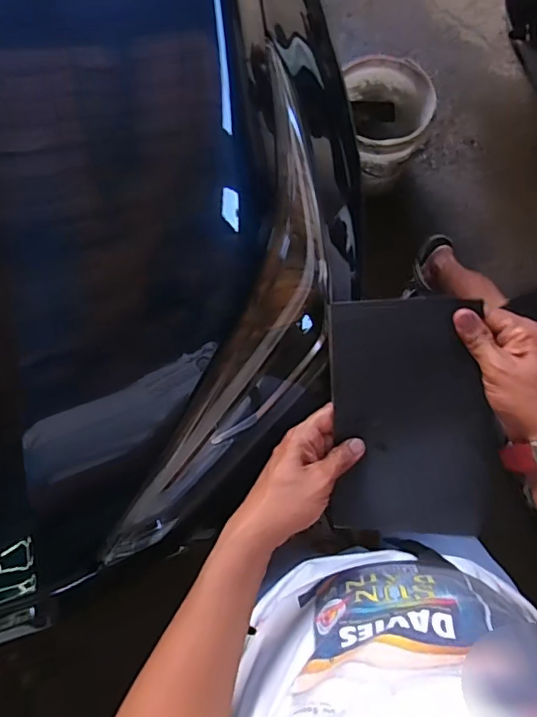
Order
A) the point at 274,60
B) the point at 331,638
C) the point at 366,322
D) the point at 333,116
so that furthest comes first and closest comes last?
the point at 333,116 → the point at 274,60 → the point at 366,322 → the point at 331,638

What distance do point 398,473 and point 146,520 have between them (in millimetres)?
292

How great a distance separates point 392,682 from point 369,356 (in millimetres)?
259

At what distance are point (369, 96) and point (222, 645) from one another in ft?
4.965

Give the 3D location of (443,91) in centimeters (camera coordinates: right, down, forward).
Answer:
(60.2, -91.5, 166.5)

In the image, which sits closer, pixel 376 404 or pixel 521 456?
pixel 521 456

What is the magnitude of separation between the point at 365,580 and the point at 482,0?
78.83 inches

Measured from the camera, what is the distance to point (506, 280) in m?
1.576

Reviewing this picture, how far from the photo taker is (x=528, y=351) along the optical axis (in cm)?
43.1

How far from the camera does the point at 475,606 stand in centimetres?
41.0

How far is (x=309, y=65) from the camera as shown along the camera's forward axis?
0.752 meters

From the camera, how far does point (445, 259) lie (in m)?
1.347

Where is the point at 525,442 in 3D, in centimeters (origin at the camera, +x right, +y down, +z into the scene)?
(21.9, 7.1, 43.3)

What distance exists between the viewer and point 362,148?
1343 millimetres

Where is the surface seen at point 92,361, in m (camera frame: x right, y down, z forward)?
(-0.317, 0.003, 0.925)

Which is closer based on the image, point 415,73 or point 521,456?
point 521,456

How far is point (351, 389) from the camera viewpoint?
1.635 feet

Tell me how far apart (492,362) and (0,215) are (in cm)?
77.5

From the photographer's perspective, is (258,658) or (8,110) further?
(8,110)

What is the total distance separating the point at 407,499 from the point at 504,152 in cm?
169.1

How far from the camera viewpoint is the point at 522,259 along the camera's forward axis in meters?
1.524

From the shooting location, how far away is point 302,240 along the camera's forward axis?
0.584m

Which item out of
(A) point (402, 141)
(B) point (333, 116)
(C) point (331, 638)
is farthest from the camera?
(A) point (402, 141)
